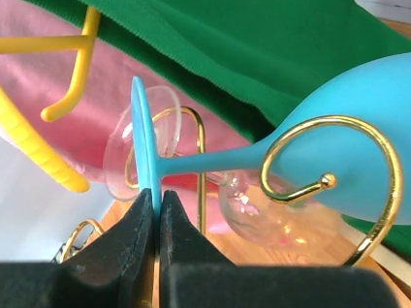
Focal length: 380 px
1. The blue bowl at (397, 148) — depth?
Its depth is about 14.1 cm.
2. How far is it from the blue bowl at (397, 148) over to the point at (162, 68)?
Close to 12.3 cm.
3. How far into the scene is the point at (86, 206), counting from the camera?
87.8 cm from the camera.
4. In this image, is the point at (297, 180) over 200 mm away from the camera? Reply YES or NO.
NO.
